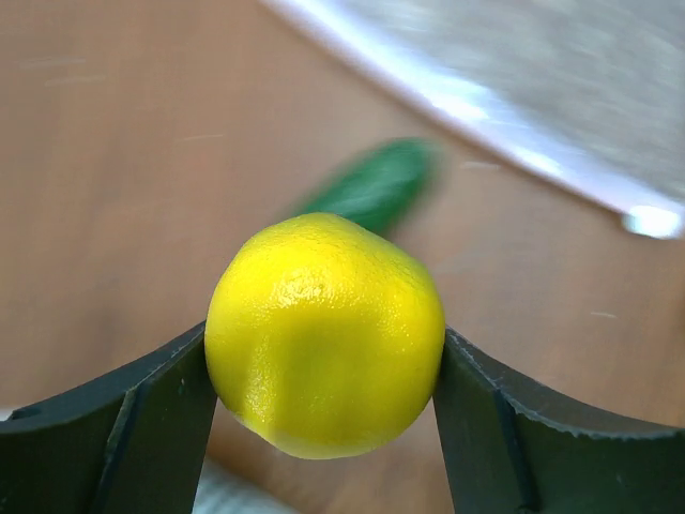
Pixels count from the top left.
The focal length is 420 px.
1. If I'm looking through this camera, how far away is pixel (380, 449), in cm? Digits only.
26.9
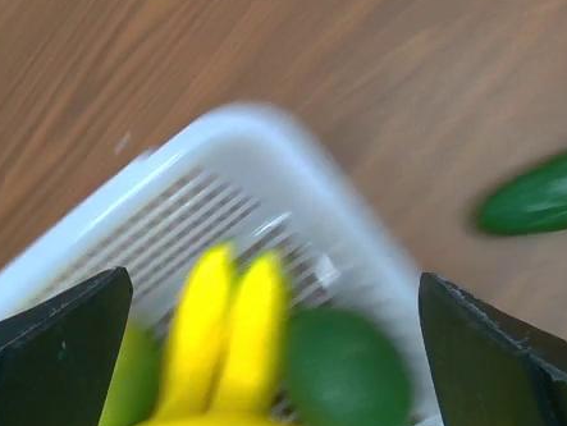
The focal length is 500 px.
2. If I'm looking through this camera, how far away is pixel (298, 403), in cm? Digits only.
26.3
